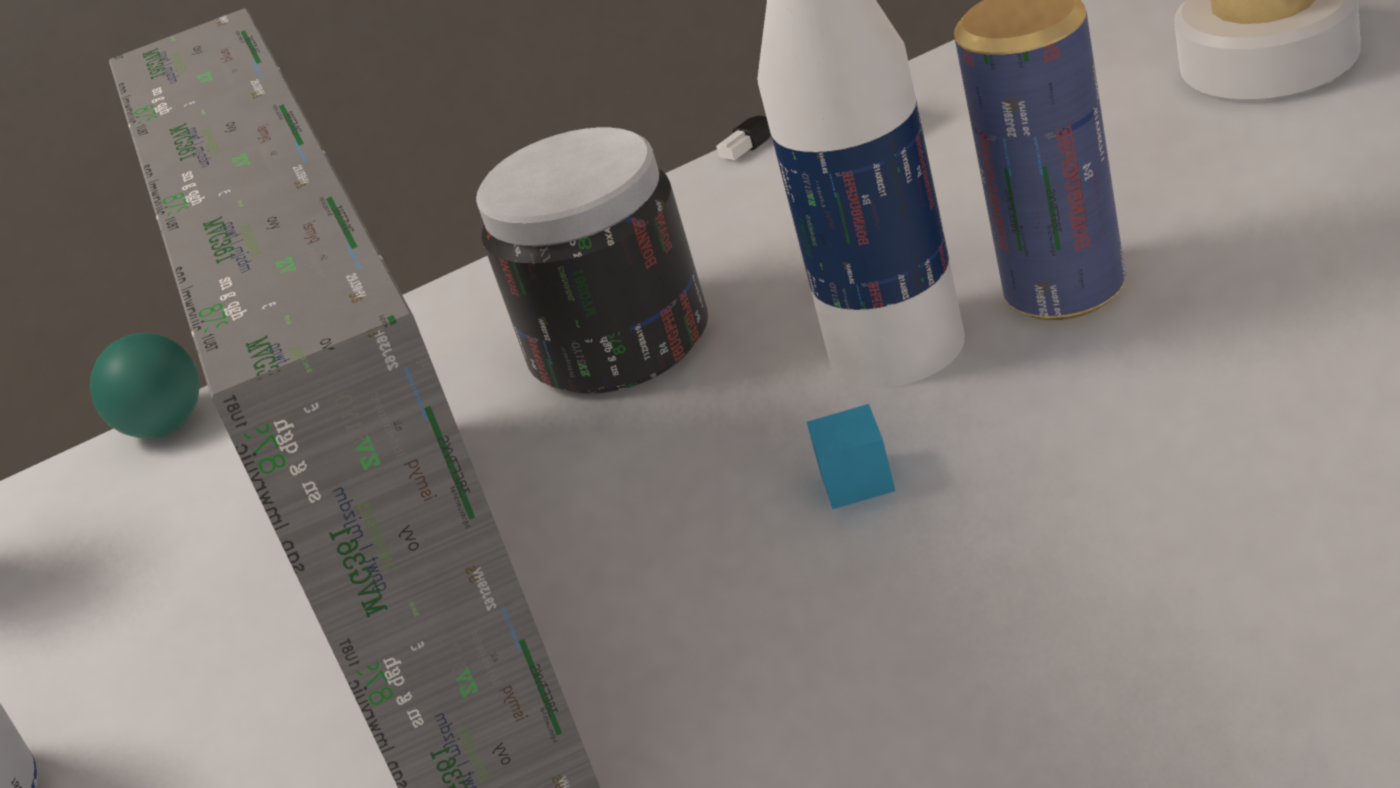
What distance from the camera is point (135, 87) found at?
0.714m

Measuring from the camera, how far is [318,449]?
524 millimetres

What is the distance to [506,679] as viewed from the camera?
1.910 feet

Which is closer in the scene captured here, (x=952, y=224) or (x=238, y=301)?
(x=238, y=301)

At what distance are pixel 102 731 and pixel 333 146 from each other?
0.635 meters

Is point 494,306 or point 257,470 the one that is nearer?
point 257,470

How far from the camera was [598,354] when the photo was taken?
841 mm

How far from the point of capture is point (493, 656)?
0.577m

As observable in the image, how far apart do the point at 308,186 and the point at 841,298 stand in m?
0.263

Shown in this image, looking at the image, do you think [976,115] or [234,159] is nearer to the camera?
[234,159]

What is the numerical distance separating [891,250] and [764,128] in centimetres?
26.4

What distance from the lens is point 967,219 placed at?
2.972 feet

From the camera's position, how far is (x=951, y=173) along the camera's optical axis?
3.105 ft

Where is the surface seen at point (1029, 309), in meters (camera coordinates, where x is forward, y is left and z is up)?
(0.817, -0.141, 0.036)

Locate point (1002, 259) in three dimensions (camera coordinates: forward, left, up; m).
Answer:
(0.814, -0.129, 0.057)

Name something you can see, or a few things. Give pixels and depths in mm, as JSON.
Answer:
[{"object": "ball", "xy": [144, 385], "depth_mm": 896}, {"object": "block", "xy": [851, 456], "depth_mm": 737}]

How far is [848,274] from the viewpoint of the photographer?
779 millimetres

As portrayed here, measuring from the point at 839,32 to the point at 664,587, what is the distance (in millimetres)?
223
